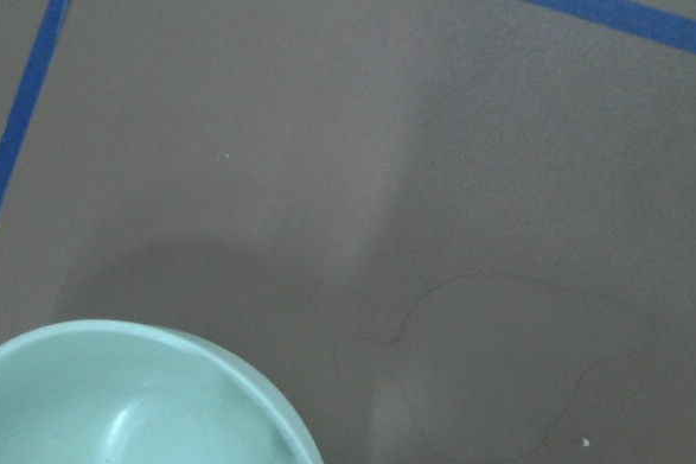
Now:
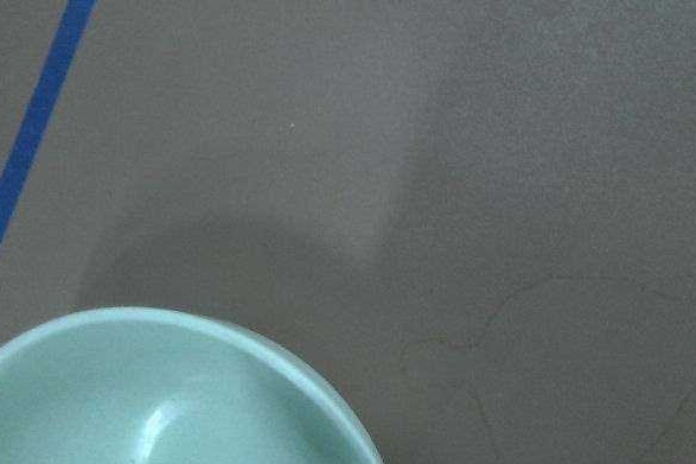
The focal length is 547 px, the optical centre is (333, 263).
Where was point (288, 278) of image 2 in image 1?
[233, 290]
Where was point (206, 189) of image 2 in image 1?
[158, 215]
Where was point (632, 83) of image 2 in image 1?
[516, 104]
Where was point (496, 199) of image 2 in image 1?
[407, 211]
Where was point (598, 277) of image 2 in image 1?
[498, 274]
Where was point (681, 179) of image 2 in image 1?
[563, 185]
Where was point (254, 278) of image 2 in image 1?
[203, 291]
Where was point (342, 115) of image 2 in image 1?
[271, 145]
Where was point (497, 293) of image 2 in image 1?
[413, 293]
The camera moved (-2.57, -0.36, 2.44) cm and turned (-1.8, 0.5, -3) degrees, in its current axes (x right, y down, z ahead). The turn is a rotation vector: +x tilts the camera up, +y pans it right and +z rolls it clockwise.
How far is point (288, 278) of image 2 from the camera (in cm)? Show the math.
In image 1: (233, 290)
Lens distortion: small
Without the rotation = (233, 290) rotated by (1.8, -0.5, 3) degrees = (227, 267)
Parallax in x = 227 - 288 = -61 px
Pixels from centre = 227 - 333 = -106 px
Depth = (focal length * move right - pixels from centre * move ahead) / parallax = (547 * (-2.57) - (-106) * 2.44) / (-61) = (-1405.79 - (-258.64)) / (-61) = -1147.15 / (-61) = 18.8 cm
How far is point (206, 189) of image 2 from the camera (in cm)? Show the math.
In image 1: (158, 215)
Lens distortion: small
Without the rotation = (158, 215) rotated by (1.8, -0.5, 3) degrees = (155, 188)
Parallax in x = 155 - 206 = -51 px
Pixels from centre = 155 - 333 = -178 px
Depth = (focal length * move right - pixels from centre * move ahead) / parallax = (547 * (-2.57) - (-178) * 2.44) / (-51) = (-1405.79 - (-434.32)) / (-51) = -971.47 / (-51) = 19.0 cm
